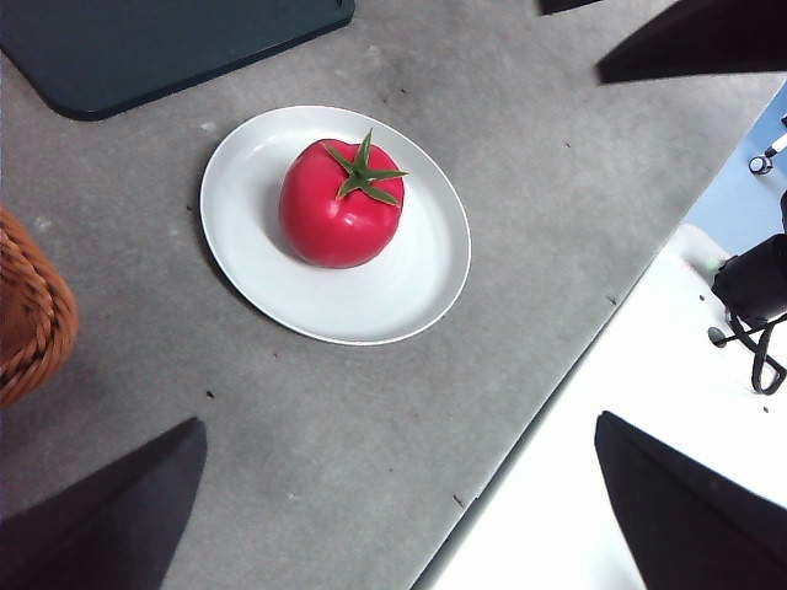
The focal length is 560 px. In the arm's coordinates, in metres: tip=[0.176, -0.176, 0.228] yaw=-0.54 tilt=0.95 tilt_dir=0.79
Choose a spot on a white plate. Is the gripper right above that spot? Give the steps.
White plate: pixel (378, 301)
Spot straight below the gripper: (282, 552)
Offset right in the picture ≈ 0.044 m
Offset up in the picture ≈ 0.154 m
Picture right, in the arm's axes = (cos(yaw), sin(yaw)) = (cos(-0.54), sin(-0.54)) = (0.858, -0.514)
Picture up, in the arm's axes = (-sin(yaw), cos(yaw)) = (0.514, 0.858)
Move = offset right · picture right + offset up · picture up = 0.044 · (0.858, -0.514) + 0.154 · (0.514, 0.858) = (0.117, 0.110) m
Goal = tip + move = (0.176, -0.176) + (0.117, 0.110) = (0.293, -0.066) m
Length of the move = √(0.117² + 0.110²) = 0.161 m
Lined up (within 0.02 m)? 0.161 ≥ 0.02, so no
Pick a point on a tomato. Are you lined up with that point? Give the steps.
Tomato: pixel (342, 189)
Spot straight below the gripper: (282, 552)
Offset right in the picture ≈ 0.004 m
Offset up in the picture ≈ 0.184 m
Picture right, in the arm's axes = (cos(yaw), sin(yaw)) = (cos(-0.54), sin(-0.54)) = (0.858, -0.514)
Picture up, in the arm's axes = (-sin(yaw), cos(yaw)) = (0.514, 0.858)
Move = offset right · picture right + offset up · picture up = 0.004 · (0.858, -0.514) + 0.184 · (0.514, 0.858) = (0.098, 0.156) m
Goal = tip + move = (0.176, -0.176) + (0.098, 0.156) = (0.274, -0.020) m
Length of the move = √(0.098² + 0.156²) = 0.184 m
Lined up (within 0.02 m)? 0.184 ≥ 0.02, so no
